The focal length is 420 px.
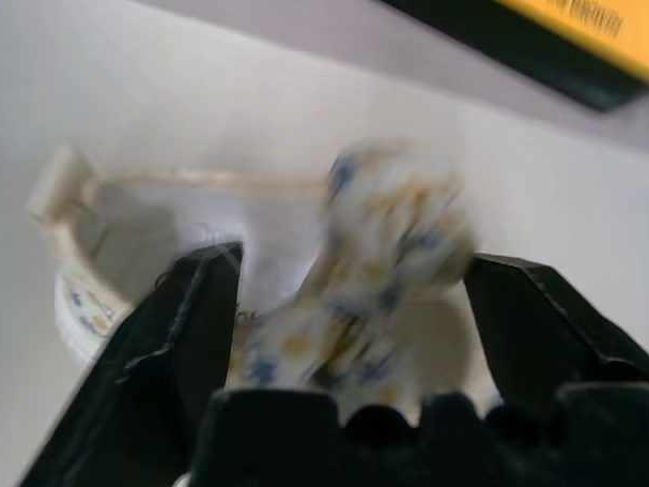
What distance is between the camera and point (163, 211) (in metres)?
0.10

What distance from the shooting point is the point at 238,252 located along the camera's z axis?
4.26 inches

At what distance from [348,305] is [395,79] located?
163 mm

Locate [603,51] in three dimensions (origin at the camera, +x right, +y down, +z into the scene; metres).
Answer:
(0.140, -0.096, 0.210)

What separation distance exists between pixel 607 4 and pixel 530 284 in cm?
19.3

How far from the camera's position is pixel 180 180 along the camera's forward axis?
102 millimetres

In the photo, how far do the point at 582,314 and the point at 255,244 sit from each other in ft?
0.25

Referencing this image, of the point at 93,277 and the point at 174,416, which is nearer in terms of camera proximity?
the point at 174,416

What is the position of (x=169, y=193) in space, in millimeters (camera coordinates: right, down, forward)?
(-38, -12, 103)

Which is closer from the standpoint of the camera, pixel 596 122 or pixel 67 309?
pixel 67 309

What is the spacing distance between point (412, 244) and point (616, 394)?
50 mm

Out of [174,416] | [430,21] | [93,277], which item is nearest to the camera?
[174,416]

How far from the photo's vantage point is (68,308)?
10.3cm

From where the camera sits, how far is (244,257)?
4.37 inches

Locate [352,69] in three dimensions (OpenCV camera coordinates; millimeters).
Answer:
(14, -90, 218)

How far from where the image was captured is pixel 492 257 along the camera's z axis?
102 millimetres

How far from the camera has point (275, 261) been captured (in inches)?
4.46

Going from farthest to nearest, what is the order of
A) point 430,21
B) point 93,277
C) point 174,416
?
point 430,21
point 93,277
point 174,416

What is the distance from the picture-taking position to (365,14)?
23.9 cm

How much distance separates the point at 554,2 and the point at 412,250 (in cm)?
17.7

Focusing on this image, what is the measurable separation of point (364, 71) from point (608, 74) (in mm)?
130

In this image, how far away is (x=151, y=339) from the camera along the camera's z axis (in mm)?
62

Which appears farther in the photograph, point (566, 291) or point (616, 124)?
point (616, 124)
